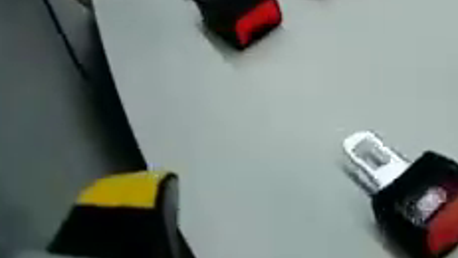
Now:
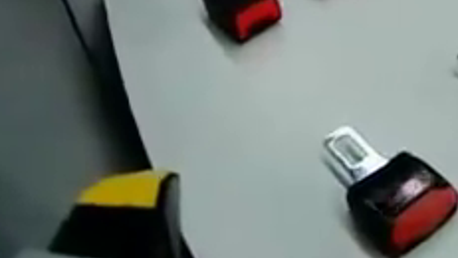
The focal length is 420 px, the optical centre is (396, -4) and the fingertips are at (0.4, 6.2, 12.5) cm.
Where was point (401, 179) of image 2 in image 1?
[430, 181]
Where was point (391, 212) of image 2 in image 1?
[423, 217]
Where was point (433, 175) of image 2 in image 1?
out of view
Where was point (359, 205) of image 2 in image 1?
[388, 212]
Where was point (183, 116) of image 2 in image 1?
[186, 128]
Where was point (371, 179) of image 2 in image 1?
[397, 184]
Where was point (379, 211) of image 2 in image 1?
[411, 217]
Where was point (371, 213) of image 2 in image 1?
[402, 219]
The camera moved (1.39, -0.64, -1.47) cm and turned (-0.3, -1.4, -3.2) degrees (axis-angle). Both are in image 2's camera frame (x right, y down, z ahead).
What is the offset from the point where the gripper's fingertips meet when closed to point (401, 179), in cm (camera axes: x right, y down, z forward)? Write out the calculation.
Match in image 1: (430, 181)
Lens distortion: noticeable, but triangulation still works here
Without the rotation = (430, 181) rotated by (0.3, 1.4, 3.2) degrees = (430, 181)
Shift in x = 430 - 401 = 29 px
Pixels from centre = 430 - 396 = 34 px
Depth = (focal length × move right - pixels from centre × move ahead) / shift = (420 × 1.39 - 34 × (-1.47)) / 29 = (583.8 - (-49.98)) / 29 = 633.78 / 29 = 21.9 cm
Right of the camera ≈ 0.3 cm
Down from the camera ≈ 10.2 cm
From the fingertips = (right, down, depth) - fingertips = (0.3, 10.2, 21.9) - (0.4, 6.2, 12.5) = (-0.1, 4.0, 9.4) cm
Would closing now pinch that exact spot? no
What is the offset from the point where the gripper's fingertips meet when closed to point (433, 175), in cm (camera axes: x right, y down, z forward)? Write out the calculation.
Match in image 1: out of view, so can't triangulate
Depth ≈ 21.6 cm
Right of the camera ≈ 2.0 cm
Down from the camera ≈ 9.9 cm
From the fingertips = (right, down, depth) - fingertips = (2.0, 9.9, 21.6) - (0.4, 6.2, 12.5) = (1.6, 3.7, 9.1) cm
Would closing now pinch that exact spot? no
